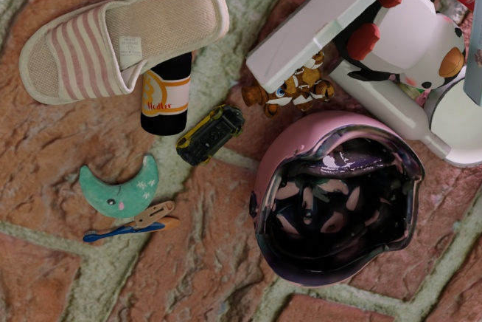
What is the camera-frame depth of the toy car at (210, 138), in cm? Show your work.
Edge pixels: (182, 159), (240, 109)
True size across the view ≈ 10.3 cm
Size in pixels = √((240 - 182)² + (159 - 109)²) = 77 px
Focal length ≈ 680 px
Depth = focal length · true size / size in pixels = 680 · 10.3 / 77 = 91.0 cm
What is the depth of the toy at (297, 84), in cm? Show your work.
Edge pixels: (242, 95), (325, 57)
True size across the view ≈ 12.1 cm
Size in pixels = √((325 - 242)² + (95 - 57)²) = 91 px
Depth = focal length · true size / size in pixels = 680 · 12.1 / 91 = 90.4 cm
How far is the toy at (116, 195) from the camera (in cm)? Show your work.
Edge pixels: (78, 180), (159, 179)
True size across the view ≈ 11.0 cm
Size in pixels = √((159 - 78)² + (180 - 179)²) = 81 px
Depth = focal length · true size / size in pixels = 680 · 11.0 / 81 = 92.3 cm
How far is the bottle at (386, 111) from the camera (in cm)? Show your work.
Edge pixels: (340, 62), (448, 153)
True size across the view ≈ 19.3 cm
Size in pixels = √((448 - 340)² + (153 - 62)²) = 141 px
Depth = focal length · true size / size in pixels = 680 · 19.3 / 141 = 93.1 cm
